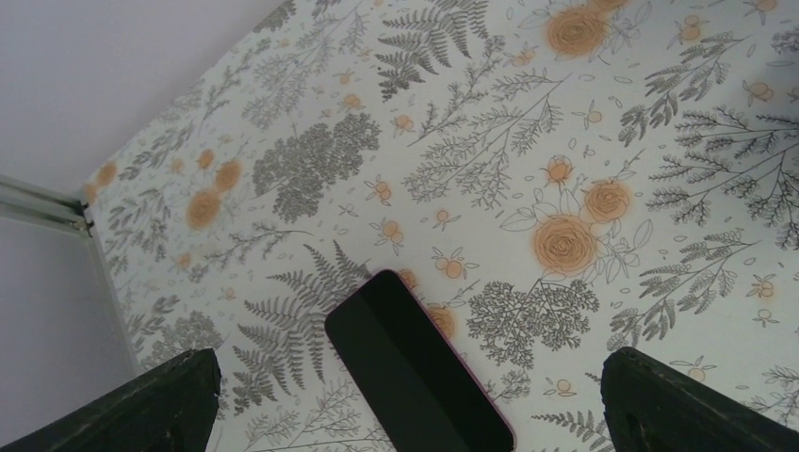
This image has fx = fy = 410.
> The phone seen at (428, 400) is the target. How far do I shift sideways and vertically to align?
Right 14 mm, then down 148 mm.
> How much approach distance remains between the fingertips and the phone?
Roughly 124 mm.
